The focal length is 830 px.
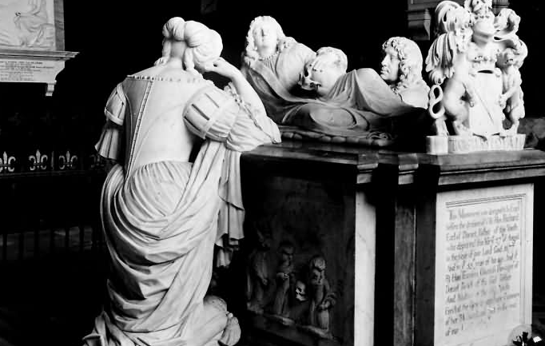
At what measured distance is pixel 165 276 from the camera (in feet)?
12.8

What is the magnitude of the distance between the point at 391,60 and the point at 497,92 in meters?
1.31

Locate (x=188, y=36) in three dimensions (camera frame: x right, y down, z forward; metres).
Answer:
(-0.41, -0.67, 4.10)

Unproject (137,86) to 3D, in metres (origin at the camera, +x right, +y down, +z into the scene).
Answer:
(-0.65, -0.42, 4.07)

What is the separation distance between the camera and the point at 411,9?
7.84 metres

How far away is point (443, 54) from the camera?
3714 millimetres

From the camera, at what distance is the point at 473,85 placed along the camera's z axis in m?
3.71

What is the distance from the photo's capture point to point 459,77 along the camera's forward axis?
366 centimetres

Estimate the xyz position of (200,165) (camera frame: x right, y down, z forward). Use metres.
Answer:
(-0.34, -0.04, 3.99)

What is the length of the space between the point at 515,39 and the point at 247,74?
1909 mm

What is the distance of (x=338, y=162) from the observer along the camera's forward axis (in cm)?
357

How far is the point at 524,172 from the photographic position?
3.76 metres

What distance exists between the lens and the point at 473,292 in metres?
3.70

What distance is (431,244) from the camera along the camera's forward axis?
355 centimetres

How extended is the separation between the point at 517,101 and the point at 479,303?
0.97 m

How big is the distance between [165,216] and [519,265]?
5.52ft

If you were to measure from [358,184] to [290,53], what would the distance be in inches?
71.0

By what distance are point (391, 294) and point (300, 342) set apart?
53 cm
